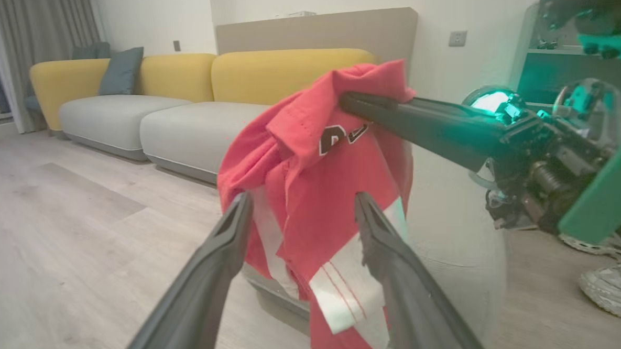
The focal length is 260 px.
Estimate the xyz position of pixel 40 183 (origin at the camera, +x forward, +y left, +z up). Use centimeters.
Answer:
(146.0, 162.0, -5.6)

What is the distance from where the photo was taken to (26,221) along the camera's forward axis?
1.11 metres

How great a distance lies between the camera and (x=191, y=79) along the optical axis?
6.578 ft

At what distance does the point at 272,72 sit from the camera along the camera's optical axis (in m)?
1.63

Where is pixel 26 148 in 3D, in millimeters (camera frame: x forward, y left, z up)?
(2102, 2476, 230)

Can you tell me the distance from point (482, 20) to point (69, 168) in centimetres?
275.3

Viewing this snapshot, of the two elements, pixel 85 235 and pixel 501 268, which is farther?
pixel 85 235

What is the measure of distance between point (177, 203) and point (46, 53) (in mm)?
3012

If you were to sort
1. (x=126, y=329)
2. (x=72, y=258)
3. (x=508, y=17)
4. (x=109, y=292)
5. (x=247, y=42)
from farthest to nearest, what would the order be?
(x=247, y=42) > (x=508, y=17) > (x=72, y=258) > (x=109, y=292) > (x=126, y=329)

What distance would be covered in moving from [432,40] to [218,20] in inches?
69.59

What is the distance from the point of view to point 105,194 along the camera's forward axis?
1.34m

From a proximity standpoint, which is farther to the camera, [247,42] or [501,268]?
[247,42]

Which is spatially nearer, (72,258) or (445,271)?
(445,271)

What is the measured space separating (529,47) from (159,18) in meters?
3.06

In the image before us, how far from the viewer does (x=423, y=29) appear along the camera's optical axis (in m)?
1.59

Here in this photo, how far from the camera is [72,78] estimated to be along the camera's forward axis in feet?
7.05

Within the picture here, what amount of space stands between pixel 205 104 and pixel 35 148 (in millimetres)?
1703

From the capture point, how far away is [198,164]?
1353mm

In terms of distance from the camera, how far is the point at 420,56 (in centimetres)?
165.1

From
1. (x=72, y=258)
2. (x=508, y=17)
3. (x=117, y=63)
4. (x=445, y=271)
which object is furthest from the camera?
(x=117, y=63)

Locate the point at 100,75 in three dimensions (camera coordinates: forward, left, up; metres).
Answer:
(2.307, 1.973, 0.932)

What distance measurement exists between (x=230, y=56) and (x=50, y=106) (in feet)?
5.73

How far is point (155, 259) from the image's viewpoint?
907 mm
